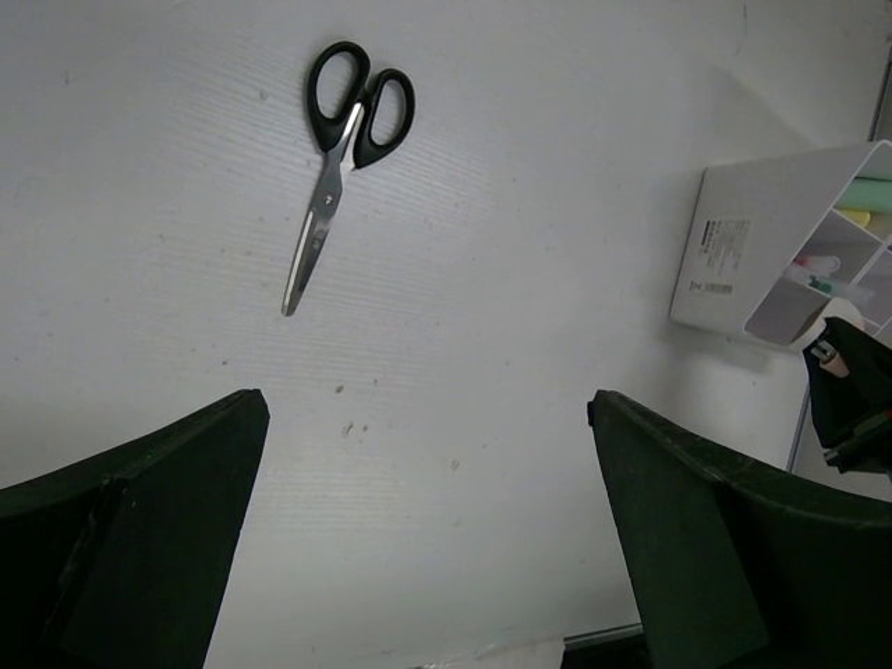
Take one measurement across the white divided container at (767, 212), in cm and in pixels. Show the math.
Real span ≈ 16.3 cm
Opposite edges: (781, 158), (781, 346)
Apparent span = 346 - 158 = 188 px
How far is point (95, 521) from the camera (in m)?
0.08
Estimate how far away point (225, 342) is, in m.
0.30
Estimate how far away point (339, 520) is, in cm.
35.6
